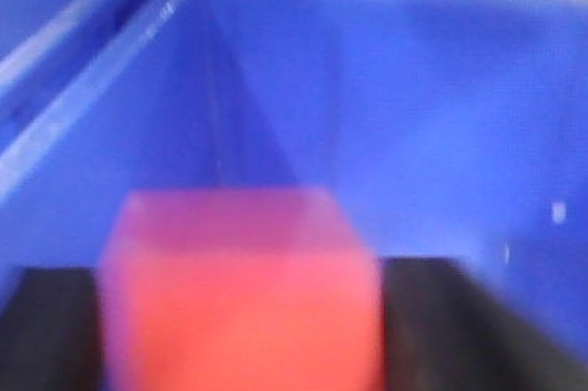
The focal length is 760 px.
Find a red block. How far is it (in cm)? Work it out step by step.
Position in the image: (241, 296)
Opposite edges: (105, 348), (381, 342)
Size in pixels = sqrt((381 - 105)^2 + (348 - 342)^2) = 276 px
Physical size ≈ 3.6 cm
Distance from the camera = focal length * physical size / size in pixels = 760 * 3.6 / 276 = 9.9 cm
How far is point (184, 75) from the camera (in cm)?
47.2
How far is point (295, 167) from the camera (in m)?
0.532
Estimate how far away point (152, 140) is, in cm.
43.4
